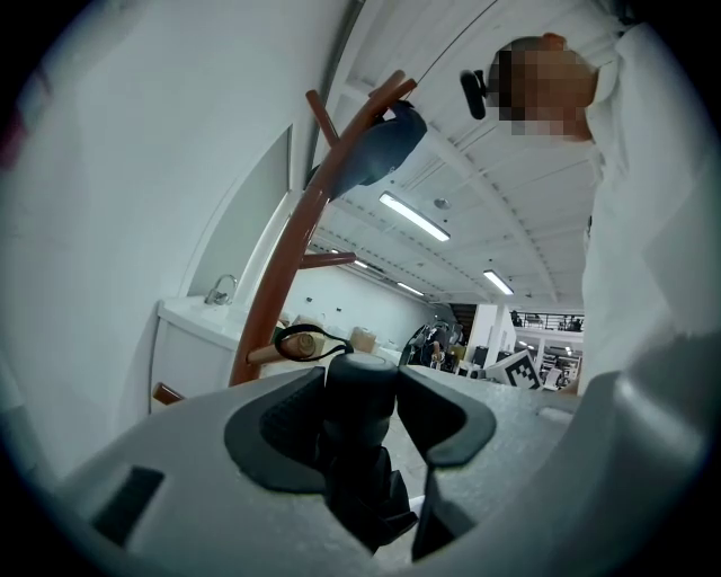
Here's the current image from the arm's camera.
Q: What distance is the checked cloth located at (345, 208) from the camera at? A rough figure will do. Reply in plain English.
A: I can't see the checked cloth here.
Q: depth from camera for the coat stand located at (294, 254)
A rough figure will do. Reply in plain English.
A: It's 0.2 m away.
